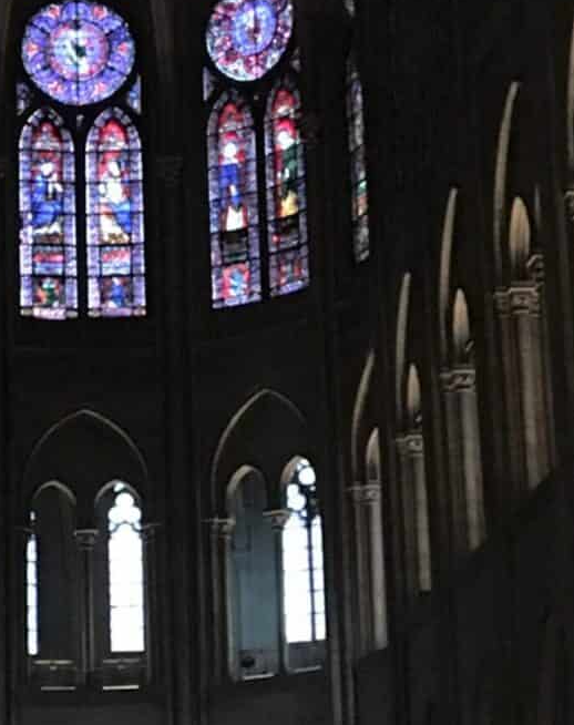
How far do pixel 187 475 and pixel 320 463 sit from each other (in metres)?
3.00

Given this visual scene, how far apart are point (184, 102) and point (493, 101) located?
50.3 feet

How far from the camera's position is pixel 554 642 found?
112ft

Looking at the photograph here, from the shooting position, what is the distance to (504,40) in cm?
3558

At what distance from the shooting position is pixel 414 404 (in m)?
42.3

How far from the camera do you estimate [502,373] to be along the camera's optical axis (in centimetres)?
3581

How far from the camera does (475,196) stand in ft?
121

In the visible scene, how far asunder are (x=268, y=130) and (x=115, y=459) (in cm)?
672

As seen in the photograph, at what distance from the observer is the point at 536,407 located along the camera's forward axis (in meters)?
35.6

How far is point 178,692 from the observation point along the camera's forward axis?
47949mm

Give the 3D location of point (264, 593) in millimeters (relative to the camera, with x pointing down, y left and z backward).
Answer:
(4183, 410, -48828)

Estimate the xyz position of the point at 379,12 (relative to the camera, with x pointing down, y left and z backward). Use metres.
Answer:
(-5.70, -1.51, -44.29)

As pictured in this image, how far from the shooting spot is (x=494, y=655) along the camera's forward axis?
36.2 metres

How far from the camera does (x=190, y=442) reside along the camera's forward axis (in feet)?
161

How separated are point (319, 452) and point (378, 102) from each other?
6597mm

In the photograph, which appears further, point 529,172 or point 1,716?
point 1,716

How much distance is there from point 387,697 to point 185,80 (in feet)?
43.9

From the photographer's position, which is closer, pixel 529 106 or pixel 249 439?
pixel 529 106

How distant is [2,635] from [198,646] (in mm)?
3520

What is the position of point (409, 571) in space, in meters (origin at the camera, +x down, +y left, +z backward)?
(3.27, -1.92, -42.31)

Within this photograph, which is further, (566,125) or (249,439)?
(249,439)
